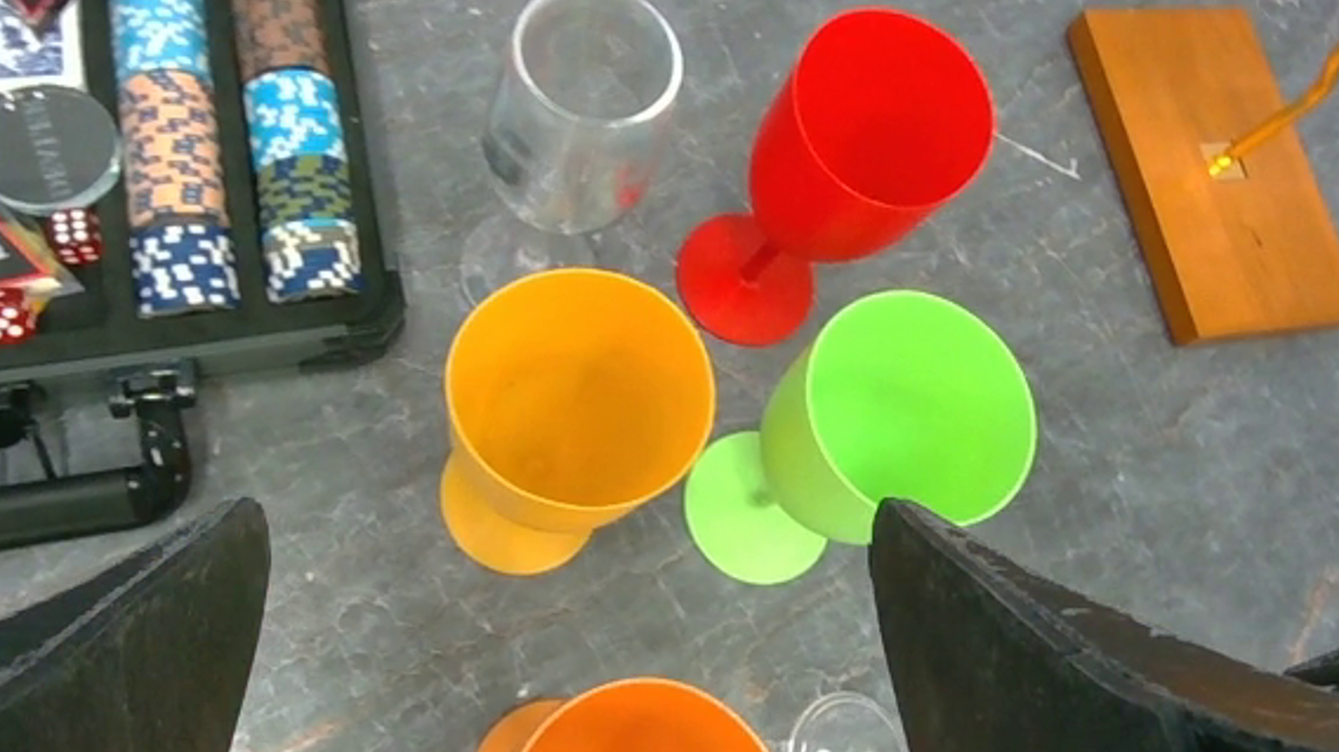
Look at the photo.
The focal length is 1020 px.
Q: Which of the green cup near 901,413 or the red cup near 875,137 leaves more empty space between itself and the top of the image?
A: The green cup.
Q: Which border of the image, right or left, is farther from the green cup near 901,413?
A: Left.
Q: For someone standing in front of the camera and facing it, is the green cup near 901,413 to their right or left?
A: Left.
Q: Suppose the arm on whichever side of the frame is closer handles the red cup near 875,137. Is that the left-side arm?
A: No.
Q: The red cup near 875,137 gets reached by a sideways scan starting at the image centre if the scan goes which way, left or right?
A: Right.
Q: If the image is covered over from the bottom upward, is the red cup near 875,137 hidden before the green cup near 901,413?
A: No.
